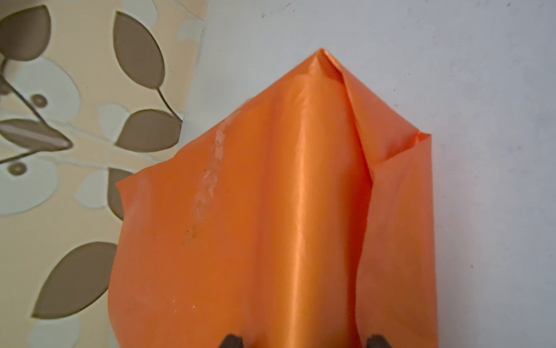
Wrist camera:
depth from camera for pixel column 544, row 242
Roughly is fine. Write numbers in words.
ninety-three millimetres
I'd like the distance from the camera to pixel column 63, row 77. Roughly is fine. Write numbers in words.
four hundred fifty-four millimetres
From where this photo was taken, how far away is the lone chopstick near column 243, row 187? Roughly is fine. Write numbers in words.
lone chopstick not visible
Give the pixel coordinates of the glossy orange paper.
column 272, row 217
